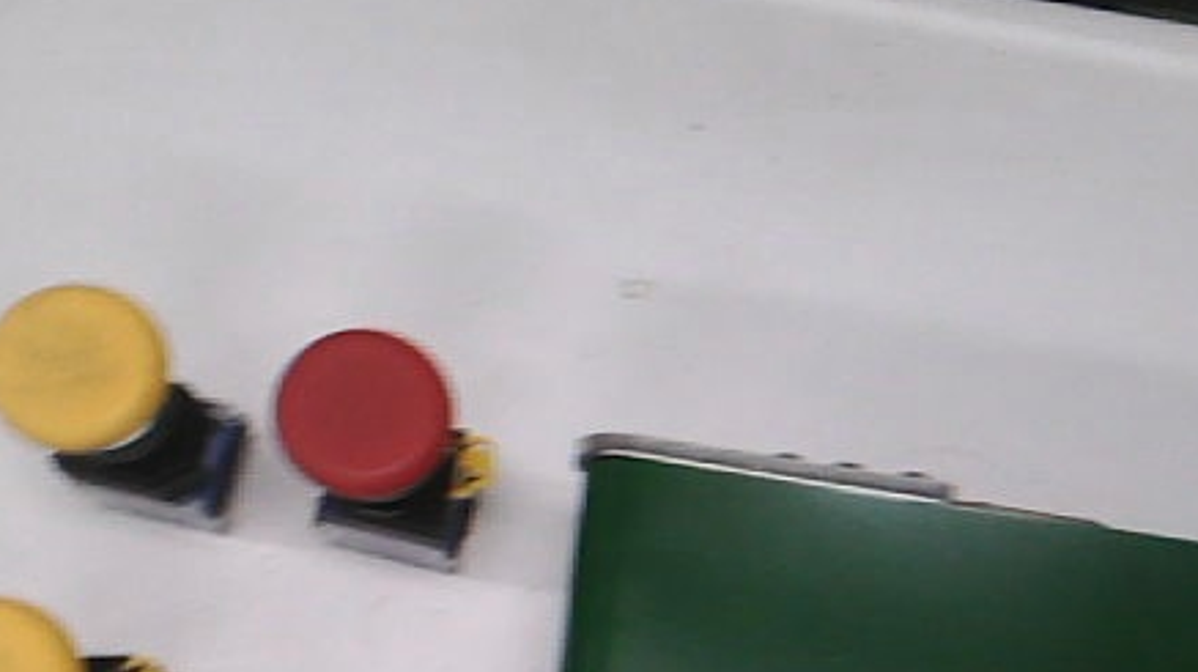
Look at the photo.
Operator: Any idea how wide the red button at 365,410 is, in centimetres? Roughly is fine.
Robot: The estimated width of the red button at 365,410 is 4 centimetres.
